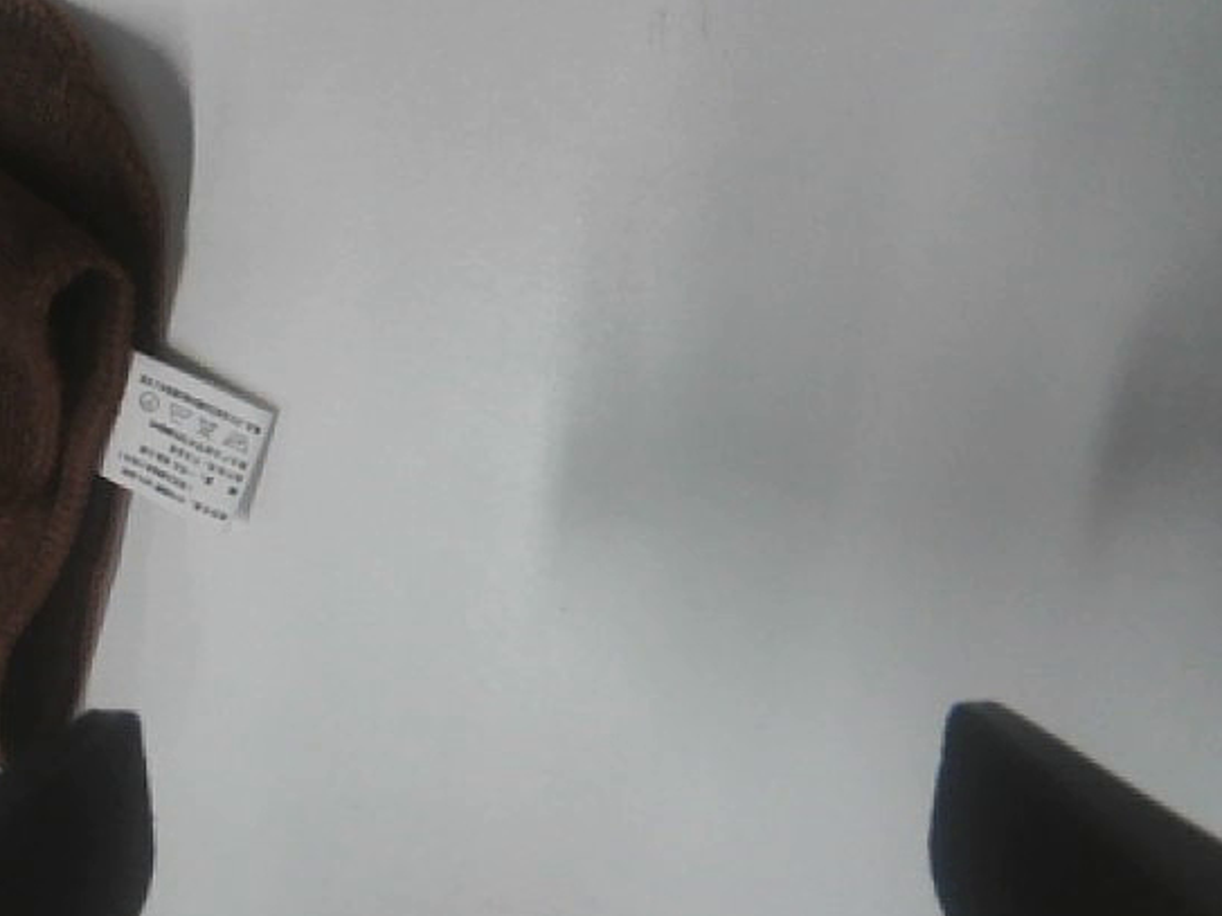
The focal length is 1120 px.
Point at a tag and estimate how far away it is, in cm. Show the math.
Position in the image: (185, 446)
Edge pixels: (117, 419), (258, 466)
Apparent size = √((258 - 117)² + (466 - 419)²) = 149 px
True size ≈ 2.9 cm
Distance = focal length × true size / apparent size = 1120 × 2.9 / 149 = 21.8 cm
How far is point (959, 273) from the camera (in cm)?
16.8
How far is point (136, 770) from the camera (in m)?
0.116
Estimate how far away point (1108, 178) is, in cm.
15.9
